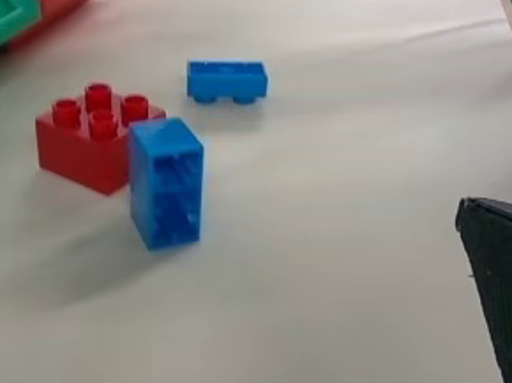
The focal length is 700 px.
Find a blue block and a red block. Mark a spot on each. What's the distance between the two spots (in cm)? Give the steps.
Blue block: pixel (166, 152), depth ≈ 19.7 cm
Red block: pixel (83, 131), depth ≈ 24.2 cm
Gap across the image ≈ 3.1 cm
Depth gap = 24.2 − 19.7 = 4.5 cm
Straight-line distance = √(gap across the image² + depth gap²) = √(3.1² + 4.5²) = 5.5 cm
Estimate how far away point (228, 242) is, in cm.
21.5
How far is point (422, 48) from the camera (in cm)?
35.3
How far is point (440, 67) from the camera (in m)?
0.333
